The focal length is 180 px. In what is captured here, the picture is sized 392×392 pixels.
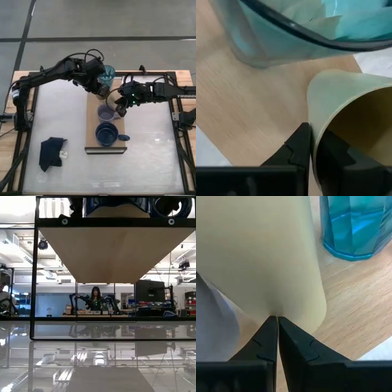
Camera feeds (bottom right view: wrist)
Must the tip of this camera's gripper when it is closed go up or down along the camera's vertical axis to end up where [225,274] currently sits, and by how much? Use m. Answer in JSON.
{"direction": "up", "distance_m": 0.028}

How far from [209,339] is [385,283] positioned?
16.1cm

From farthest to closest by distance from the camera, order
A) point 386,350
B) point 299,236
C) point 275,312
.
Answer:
point 386,350
point 275,312
point 299,236

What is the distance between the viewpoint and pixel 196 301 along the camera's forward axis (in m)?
0.086

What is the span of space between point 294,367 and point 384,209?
11.2 centimetres

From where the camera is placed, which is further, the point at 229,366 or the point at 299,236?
the point at 299,236

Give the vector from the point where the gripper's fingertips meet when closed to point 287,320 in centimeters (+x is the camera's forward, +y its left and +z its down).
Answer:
(-1.1, -0.4, -0.4)

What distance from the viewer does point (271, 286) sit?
0.310ft

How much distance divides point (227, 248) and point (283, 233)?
25 mm

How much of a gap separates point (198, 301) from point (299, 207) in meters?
0.068

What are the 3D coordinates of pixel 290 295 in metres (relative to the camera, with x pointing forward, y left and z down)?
(0.107, 0.003, 0.001)

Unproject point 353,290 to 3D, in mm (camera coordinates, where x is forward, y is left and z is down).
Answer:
(180, -56, -3)

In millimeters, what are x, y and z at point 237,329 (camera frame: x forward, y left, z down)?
(164, 55, 34)

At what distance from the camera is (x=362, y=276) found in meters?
0.184

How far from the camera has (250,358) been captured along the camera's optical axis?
58mm

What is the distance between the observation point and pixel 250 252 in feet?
0.247

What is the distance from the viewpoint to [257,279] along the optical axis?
0.290 ft

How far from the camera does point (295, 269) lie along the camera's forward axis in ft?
0.317

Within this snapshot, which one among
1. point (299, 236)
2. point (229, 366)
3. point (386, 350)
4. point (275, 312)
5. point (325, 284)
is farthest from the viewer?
point (325, 284)

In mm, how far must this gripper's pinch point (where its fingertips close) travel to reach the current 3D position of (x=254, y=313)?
20

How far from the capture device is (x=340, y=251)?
18.1cm

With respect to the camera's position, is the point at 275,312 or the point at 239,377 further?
the point at 275,312

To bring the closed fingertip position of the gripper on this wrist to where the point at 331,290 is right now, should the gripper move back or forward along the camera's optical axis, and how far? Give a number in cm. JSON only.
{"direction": "forward", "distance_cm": 7.2}

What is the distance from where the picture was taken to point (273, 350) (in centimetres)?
6.5

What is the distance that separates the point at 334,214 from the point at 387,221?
0.036 meters

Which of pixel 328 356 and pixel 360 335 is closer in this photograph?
pixel 328 356

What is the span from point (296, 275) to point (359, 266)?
0.360 ft
